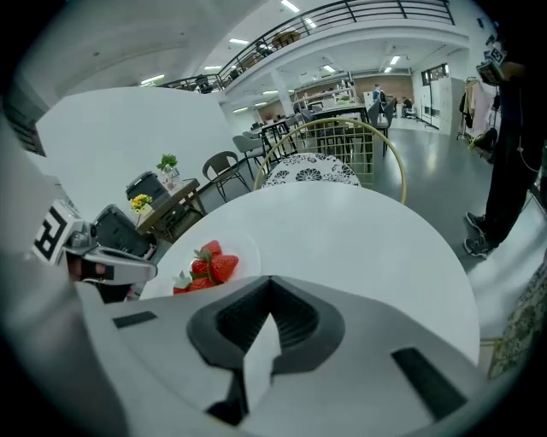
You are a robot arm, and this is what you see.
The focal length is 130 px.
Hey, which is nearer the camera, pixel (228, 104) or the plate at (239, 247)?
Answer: the plate at (239, 247)
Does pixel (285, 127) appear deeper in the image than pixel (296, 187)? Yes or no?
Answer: yes
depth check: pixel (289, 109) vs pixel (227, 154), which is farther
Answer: pixel (289, 109)
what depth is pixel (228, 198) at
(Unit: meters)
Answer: 2.01 metres
